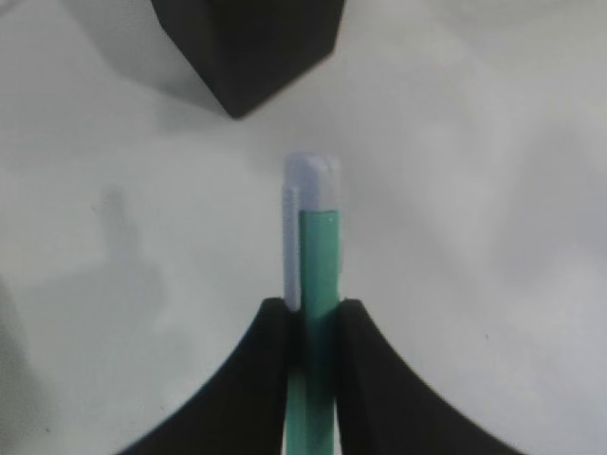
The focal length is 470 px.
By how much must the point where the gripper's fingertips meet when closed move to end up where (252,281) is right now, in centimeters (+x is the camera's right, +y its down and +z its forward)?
(-3.0, 0.5, 13.0)

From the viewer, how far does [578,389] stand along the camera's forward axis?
9.89 inches

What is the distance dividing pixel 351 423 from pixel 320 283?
0.032 metres

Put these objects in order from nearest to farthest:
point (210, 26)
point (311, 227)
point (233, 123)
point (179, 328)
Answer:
point (311, 227), point (210, 26), point (179, 328), point (233, 123)

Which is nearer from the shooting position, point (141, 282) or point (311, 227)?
point (311, 227)

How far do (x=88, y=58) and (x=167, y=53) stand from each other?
43 mm

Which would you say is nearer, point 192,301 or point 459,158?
point 192,301

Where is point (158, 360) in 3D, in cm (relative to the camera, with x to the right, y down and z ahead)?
(-7.4, 7.6, 24.0)

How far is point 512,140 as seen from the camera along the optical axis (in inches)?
10.89

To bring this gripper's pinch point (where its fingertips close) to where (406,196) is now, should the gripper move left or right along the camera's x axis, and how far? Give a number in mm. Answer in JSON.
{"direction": "right", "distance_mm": 56}

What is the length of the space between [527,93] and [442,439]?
26.8 centimetres

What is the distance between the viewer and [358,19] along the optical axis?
0.928 feet

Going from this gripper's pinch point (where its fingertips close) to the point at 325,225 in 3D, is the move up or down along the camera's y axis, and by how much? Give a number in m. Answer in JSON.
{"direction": "up", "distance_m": 0.029}

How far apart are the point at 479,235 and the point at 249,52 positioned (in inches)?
6.29

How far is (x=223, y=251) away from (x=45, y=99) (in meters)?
0.130

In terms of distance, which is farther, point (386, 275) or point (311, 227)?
point (386, 275)

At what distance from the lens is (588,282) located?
0.864 feet

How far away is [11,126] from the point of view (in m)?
0.256

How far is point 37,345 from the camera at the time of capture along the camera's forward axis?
0.779 feet

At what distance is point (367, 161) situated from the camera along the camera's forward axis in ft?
0.878

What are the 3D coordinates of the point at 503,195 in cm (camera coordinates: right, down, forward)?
(11.4, -1.0, 27.0)

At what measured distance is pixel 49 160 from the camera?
0.254m

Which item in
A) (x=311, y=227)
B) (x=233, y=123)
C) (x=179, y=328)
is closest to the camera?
(x=311, y=227)

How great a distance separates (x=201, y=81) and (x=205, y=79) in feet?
0.064

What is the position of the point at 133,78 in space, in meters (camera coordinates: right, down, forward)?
(-0.097, -0.076, 0.265)

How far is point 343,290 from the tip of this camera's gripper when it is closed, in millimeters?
135

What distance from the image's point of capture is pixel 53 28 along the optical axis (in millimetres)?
266
